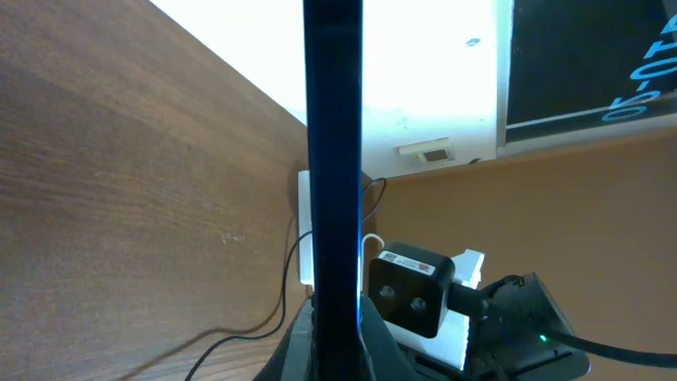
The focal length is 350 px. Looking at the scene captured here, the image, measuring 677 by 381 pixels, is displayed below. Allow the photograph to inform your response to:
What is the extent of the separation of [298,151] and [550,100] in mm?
534

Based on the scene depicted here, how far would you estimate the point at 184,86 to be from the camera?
42.5 centimetres

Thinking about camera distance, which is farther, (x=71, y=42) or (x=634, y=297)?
(x=634, y=297)

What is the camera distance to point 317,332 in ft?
0.237

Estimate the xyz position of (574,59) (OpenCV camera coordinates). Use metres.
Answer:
(0.408, -0.227, 0.599)

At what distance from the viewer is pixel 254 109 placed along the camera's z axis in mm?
553

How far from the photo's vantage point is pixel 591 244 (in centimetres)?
80.7

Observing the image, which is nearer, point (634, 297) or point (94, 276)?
point (94, 276)

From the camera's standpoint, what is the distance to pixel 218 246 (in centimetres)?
43.8

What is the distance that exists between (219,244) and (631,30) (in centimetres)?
68.7

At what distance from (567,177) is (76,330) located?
0.989 metres

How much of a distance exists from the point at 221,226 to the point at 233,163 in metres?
0.093

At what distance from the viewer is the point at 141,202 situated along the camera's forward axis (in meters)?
0.349

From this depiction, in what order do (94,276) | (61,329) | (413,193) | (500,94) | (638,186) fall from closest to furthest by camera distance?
(61,329), (94,276), (500,94), (638,186), (413,193)

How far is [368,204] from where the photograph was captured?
1017 millimetres

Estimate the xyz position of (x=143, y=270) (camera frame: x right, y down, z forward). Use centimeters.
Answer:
(-18.9, 7.8, 34.1)

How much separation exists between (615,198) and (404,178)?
1.704 feet

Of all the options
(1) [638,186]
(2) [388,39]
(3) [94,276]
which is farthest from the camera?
(1) [638,186]

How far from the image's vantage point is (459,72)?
55.9cm

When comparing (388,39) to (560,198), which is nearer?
(388,39)

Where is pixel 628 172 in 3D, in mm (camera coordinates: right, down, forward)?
(684, -44, 815)

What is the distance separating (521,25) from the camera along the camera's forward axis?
0.516 meters

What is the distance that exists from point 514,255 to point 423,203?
0.891 ft
